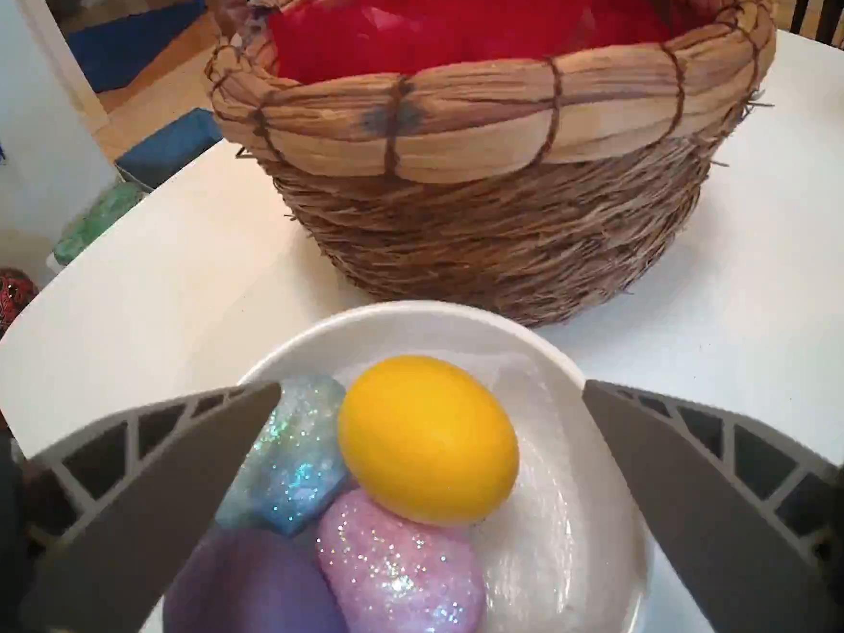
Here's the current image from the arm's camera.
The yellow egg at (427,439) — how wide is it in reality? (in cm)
4.8 cm
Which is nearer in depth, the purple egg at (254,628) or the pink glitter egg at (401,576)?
the purple egg
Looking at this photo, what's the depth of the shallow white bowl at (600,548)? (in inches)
5.0 in
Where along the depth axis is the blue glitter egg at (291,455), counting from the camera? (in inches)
5.0 in
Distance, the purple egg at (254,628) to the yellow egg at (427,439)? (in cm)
5.6 cm
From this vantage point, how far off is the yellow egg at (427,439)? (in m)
0.107 m
